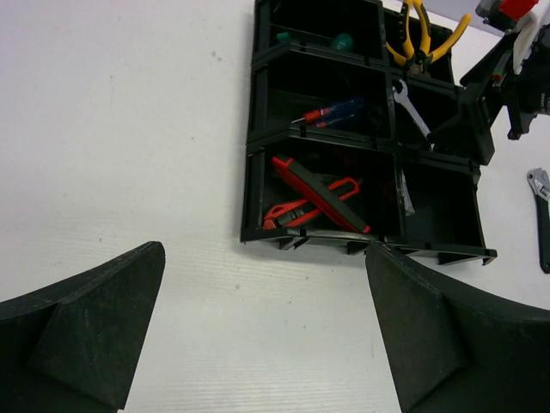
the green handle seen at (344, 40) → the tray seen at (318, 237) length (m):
0.322
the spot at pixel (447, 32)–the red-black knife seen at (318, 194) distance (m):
0.358
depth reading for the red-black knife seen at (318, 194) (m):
0.387
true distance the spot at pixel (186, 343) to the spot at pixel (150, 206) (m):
0.151
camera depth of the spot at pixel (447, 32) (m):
0.513
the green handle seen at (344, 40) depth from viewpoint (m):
0.493
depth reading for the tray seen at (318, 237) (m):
0.340
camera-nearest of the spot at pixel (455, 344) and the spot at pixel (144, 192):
spot at pixel (455, 344)
